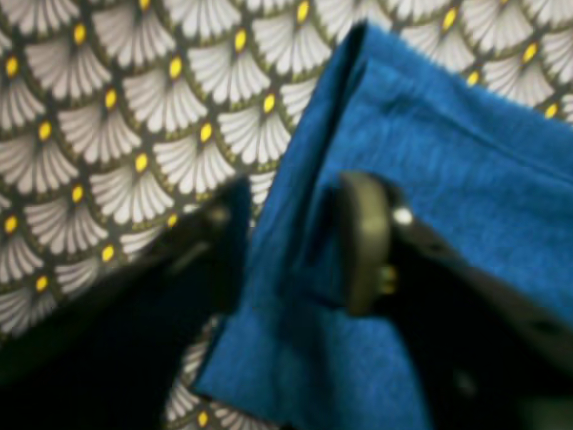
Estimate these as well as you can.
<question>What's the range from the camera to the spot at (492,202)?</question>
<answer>About 13.6 cm from the camera.</answer>
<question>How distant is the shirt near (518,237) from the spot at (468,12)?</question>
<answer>That's roughly 9.8 cm.</answer>
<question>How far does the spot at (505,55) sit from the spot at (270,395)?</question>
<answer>They're about 17.7 cm apart.</answer>
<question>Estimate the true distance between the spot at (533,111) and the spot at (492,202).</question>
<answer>About 4.3 cm.</answer>
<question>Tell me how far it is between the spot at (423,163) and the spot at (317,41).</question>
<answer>Close to 6.7 cm.</answer>
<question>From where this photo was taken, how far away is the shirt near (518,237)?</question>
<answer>The shirt near (518,237) sits about 13.9 cm away.</answer>
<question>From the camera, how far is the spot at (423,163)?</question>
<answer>12.8 cm.</answer>
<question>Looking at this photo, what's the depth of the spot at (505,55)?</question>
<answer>Roughly 14.4 cm from the viewpoint.</answer>
